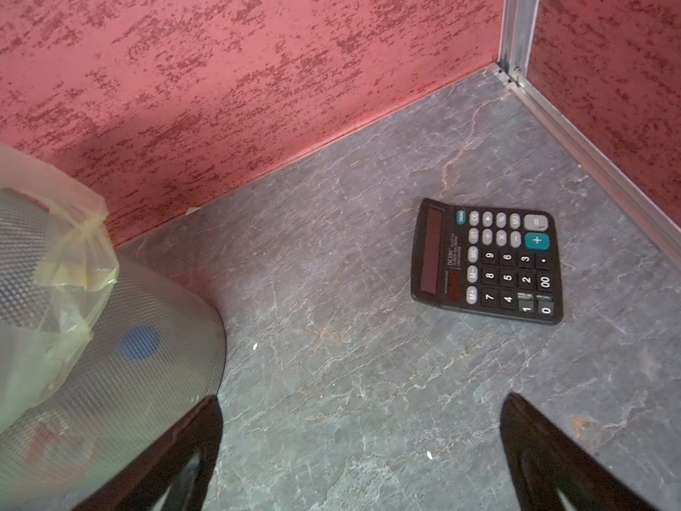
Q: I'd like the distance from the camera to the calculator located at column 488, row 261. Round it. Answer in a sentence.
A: The calculator located at column 488, row 261 appears at a camera distance of 0.29 m.
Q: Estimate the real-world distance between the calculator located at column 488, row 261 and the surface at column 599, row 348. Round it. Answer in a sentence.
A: Between the calculator located at column 488, row 261 and the surface at column 599, row 348, the distance is 0.12 m.
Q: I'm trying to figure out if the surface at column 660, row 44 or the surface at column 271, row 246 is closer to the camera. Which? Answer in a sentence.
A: Checking the surface at column 660, row 44 against the surface at column 271, row 246, the one with less depth is the surface at column 660, row 44.
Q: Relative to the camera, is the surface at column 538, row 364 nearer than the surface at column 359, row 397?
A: yes
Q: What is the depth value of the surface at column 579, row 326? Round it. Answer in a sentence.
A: The surface at column 579, row 326 has a depth from the camera of 0.26 m.
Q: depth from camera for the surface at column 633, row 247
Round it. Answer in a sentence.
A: The camera depth at the surface at column 633, row 247 is 0.27 m.
